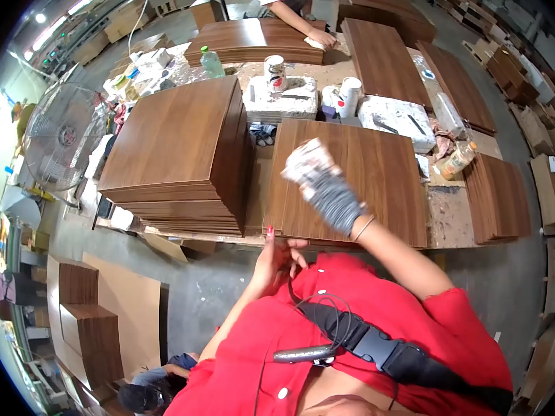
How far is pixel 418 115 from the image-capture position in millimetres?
643

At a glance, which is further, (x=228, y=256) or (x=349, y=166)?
(x=228, y=256)

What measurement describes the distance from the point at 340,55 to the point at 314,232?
955mm

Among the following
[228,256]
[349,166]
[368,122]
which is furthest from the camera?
[228,256]

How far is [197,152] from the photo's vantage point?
1.228 feet

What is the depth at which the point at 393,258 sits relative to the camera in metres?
0.331

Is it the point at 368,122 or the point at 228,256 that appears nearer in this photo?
the point at 368,122

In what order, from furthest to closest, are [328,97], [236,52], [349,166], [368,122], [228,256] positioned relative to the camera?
[228,256] > [236,52] > [328,97] > [368,122] > [349,166]

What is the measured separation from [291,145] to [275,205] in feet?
0.531

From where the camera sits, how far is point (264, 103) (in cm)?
69.5

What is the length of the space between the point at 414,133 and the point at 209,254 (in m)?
1.418

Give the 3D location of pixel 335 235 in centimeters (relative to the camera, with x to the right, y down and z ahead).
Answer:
(11.8, 5.6, 42.2)

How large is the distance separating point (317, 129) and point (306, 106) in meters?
0.204

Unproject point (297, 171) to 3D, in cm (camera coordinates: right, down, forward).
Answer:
(4.2, -7.8, 45.4)

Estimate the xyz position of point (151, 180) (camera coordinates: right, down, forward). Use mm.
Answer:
(-247, -54, 362)

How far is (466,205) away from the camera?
61.3cm

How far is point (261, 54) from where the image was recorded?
872 mm

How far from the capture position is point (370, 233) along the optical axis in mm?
356

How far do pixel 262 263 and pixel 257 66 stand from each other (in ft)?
3.113

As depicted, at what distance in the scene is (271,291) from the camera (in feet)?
1.234

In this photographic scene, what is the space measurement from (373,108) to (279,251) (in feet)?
2.011

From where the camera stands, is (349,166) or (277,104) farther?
(277,104)

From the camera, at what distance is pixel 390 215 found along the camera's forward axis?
42.6cm
